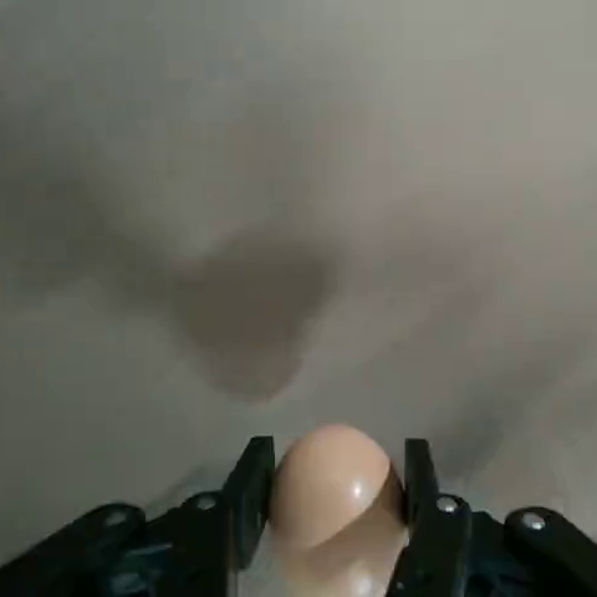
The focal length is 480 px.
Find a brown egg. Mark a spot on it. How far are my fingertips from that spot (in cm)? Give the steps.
Where the fingertips would meet: pixel (341, 461), depth ≈ 15.6 cm
Brown egg: pixel (332, 473), depth ≈ 13.2 cm
Ahead = object depth - fingertip depth = 13.2 - 15.6 = -2.4 cm
Right of the fingertips ≈ -0.1 cm
Down from the fingertips ≈ -0.5 cm
Total distance = sqrt(ahead^2 + right^2 + down^2) = sqrt((-2.4)^2 + (-0.1)^2 + (-0.5)^2) = 2.5 cm
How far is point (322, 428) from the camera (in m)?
0.144
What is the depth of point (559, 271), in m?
0.225
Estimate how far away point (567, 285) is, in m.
0.230
